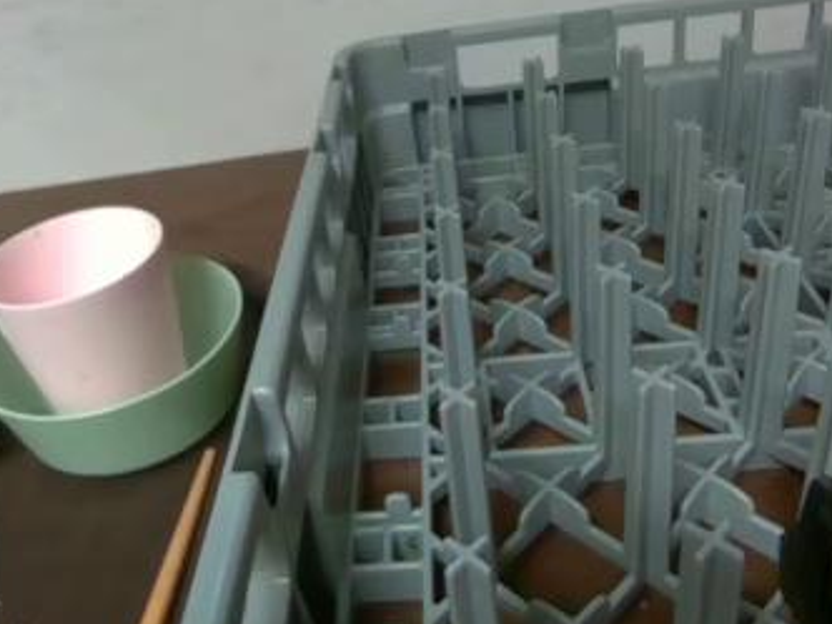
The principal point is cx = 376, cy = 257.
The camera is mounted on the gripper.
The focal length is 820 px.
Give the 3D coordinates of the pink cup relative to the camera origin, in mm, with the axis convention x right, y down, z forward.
-116, 26, 302

